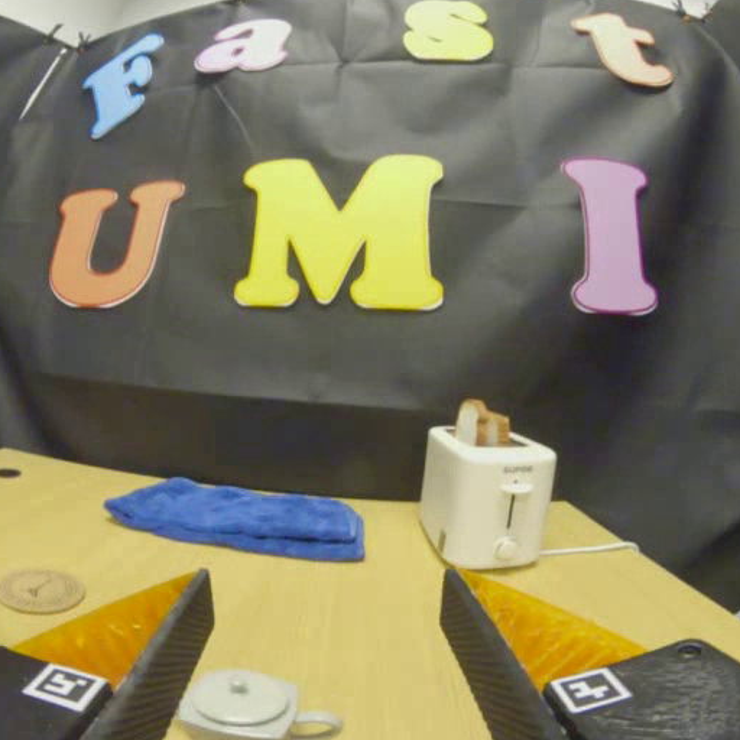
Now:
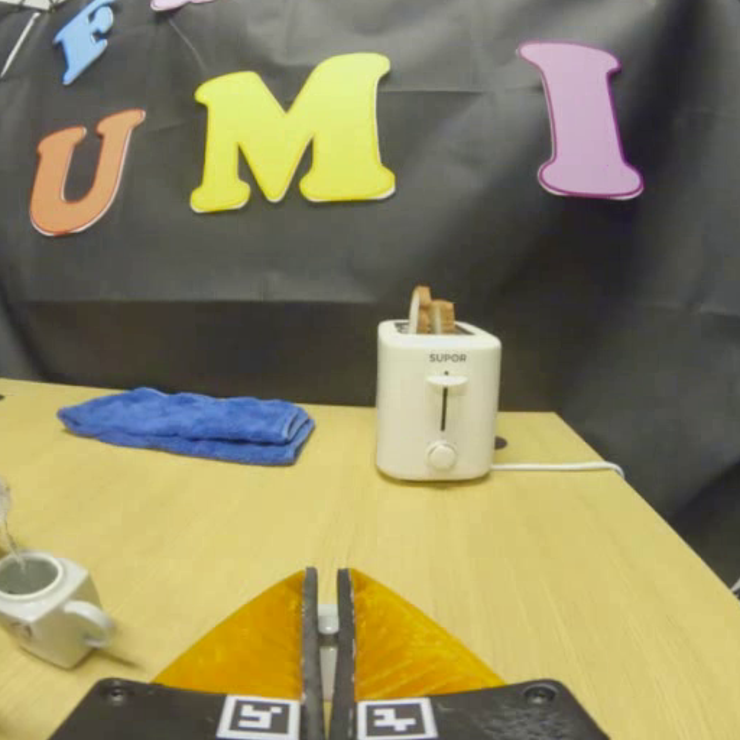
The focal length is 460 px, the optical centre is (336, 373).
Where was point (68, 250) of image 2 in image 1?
[93, 326]
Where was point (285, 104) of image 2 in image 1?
[338, 202]
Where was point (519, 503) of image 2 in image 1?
[568, 581]
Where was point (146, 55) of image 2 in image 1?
[187, 121]
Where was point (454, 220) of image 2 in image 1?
[495, 332]
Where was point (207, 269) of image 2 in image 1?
[251, 362]
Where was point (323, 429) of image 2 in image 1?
[370, 524]
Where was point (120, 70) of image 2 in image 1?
[157, 132]
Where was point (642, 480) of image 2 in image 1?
[652, 553]
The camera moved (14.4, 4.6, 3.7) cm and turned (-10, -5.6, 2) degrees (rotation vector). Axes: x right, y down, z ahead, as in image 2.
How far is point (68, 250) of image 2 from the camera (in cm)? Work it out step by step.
In image 1: (93, 326)
Lens distortion: too large to triangulate
Estimated depth ≈ 81.4 cm
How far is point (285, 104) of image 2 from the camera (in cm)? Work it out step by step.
In image 1: (338, 202)
Lens distortion: too large to triangulate
Estimated depth ≈ 65.3 cm
